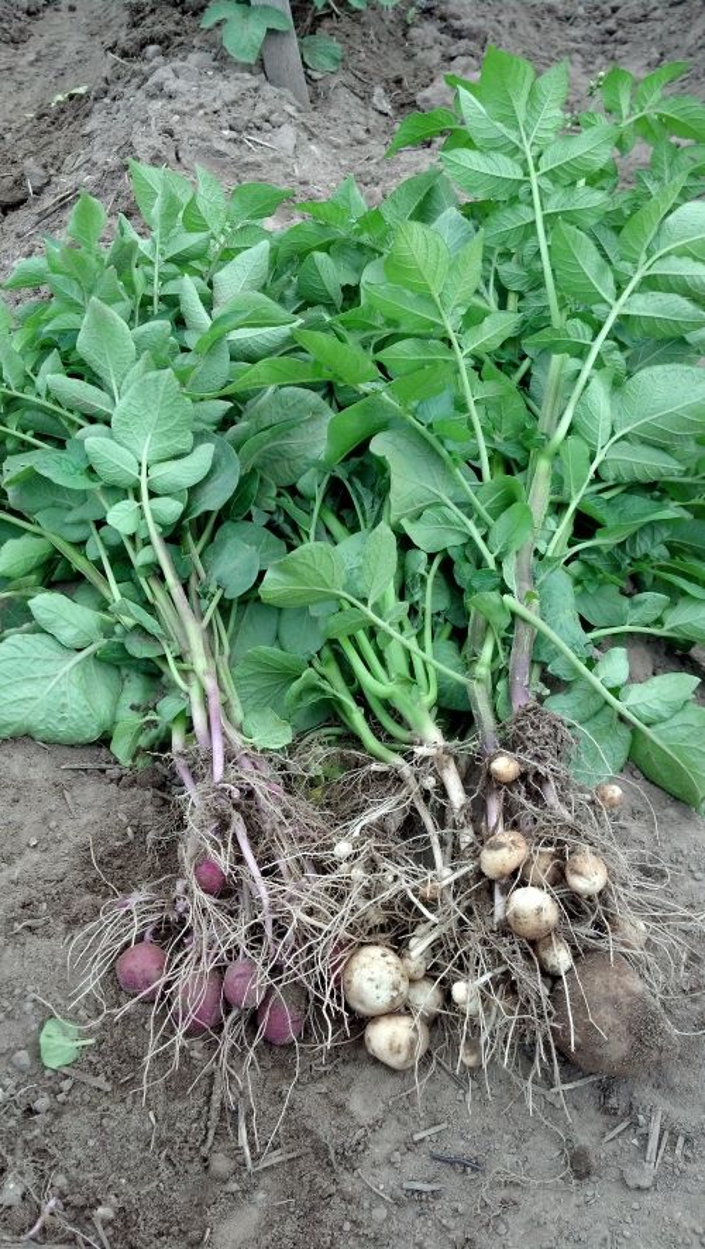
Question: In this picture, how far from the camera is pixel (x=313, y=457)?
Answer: 116.9cm.

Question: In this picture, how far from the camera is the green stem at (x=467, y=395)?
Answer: 111.3cm.

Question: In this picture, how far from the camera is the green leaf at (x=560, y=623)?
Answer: 111.7cm.

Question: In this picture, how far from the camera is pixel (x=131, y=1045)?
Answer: 98.9cm.

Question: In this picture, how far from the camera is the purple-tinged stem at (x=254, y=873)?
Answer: 101.8cm.

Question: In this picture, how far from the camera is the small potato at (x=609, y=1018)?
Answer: 96.7cm.

